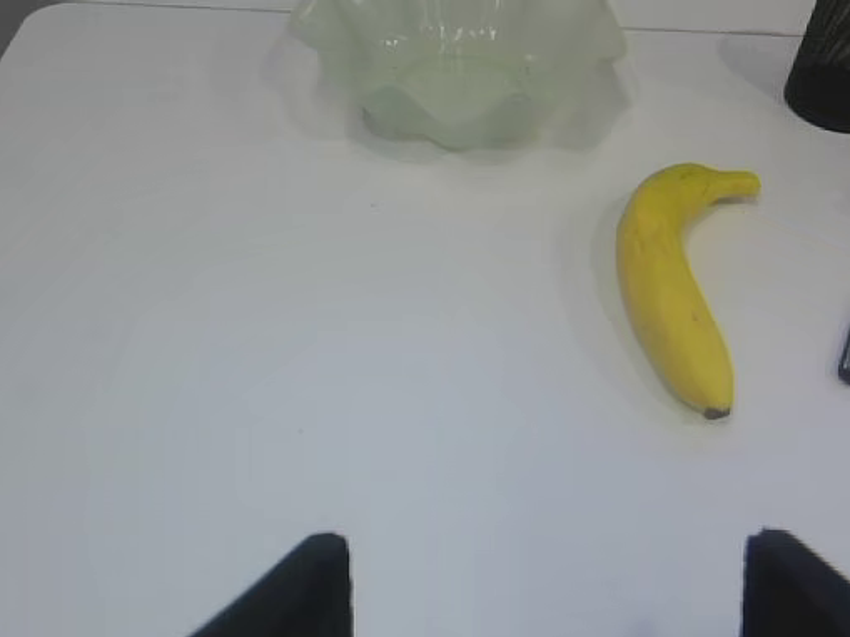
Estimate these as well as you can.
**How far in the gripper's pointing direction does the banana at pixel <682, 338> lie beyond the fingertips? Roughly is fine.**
0.30 m

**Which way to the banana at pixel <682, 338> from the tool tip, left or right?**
right

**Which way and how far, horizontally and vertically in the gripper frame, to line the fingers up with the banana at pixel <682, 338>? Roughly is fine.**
0.07 m to the right, 0.06 m down

